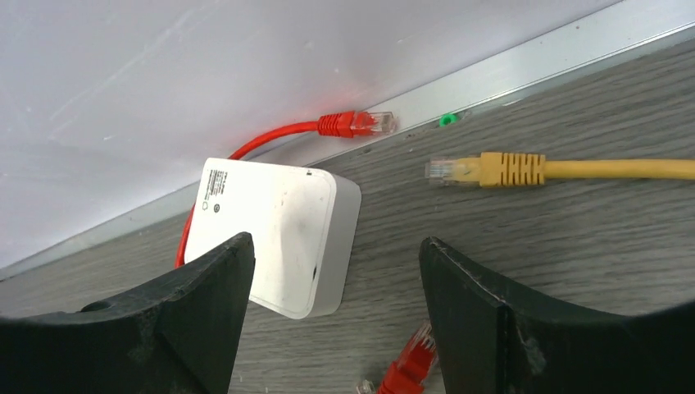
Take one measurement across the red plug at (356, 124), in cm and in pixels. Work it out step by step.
Real size ≈ 4.3 cm
Edges: (318, 124), (395, 124)
Apparent size = 395 - 318 = 77 px
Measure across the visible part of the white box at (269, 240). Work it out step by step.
Real size ≈ 6.9 cm
Edges: (257, 302), (285, 166)
Apparent size = sqrt((285 - 257)^2 + (302 - 166)^2) = 139 px
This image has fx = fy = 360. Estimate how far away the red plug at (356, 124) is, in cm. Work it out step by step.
Distance = focal length * real size / apparent size = 360 * 4.3 / 77 = 20.1 cm
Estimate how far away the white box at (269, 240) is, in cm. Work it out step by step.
Distance = focal length * real size / apparent size = 360 * 6.9 / 139 = 17.9 cm
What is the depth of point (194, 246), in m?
0.209
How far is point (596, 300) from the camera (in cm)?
11.7
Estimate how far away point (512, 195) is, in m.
0.137
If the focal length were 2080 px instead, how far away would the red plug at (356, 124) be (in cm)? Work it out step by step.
Distance = focal length * real size / apparent size = 2080 * 4.3 / 77 = 116.2 cm
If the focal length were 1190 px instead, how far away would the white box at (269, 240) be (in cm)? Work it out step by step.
Distance = focal length * real size / apparent size = 1190 * 6.9 / 139 = 59.1 cm
